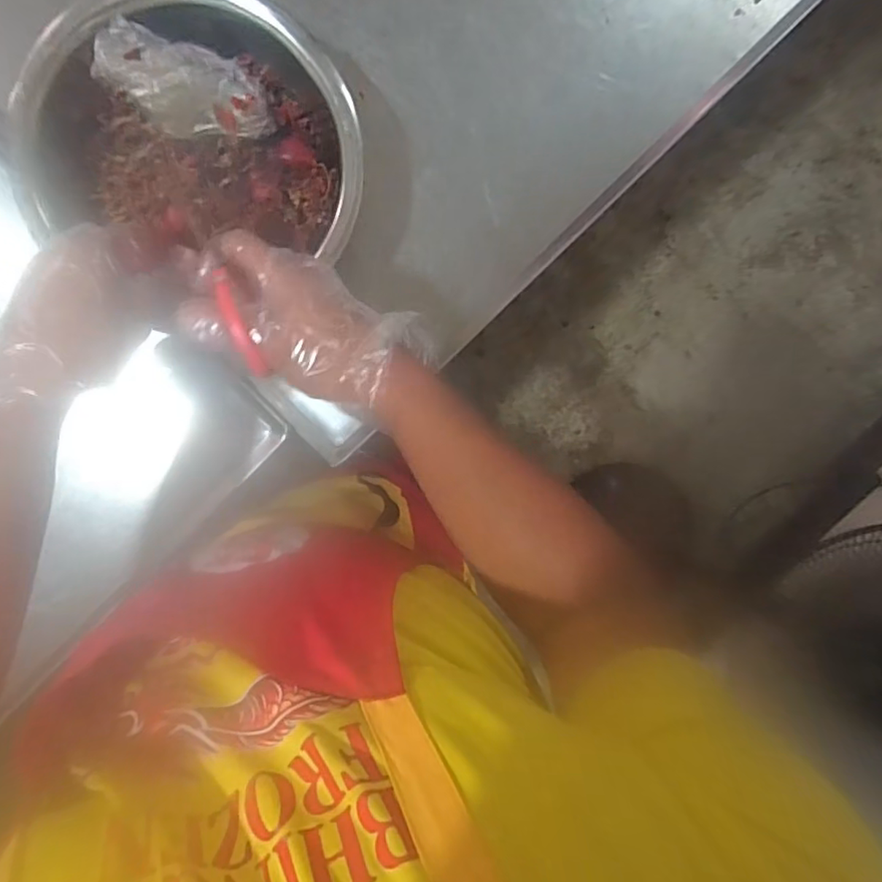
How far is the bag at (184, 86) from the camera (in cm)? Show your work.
Edge pixels: (92, 58), (276, 126)
Actual size ≈ 17.2 cm
Size in the image = √((276 - 92)² + (126 - 58)²) = 196 px
Focal length ≈ 580 px
Depth = focal length × actual size / size in the image = 580 × 17.2 / 196 = 50.9 cm
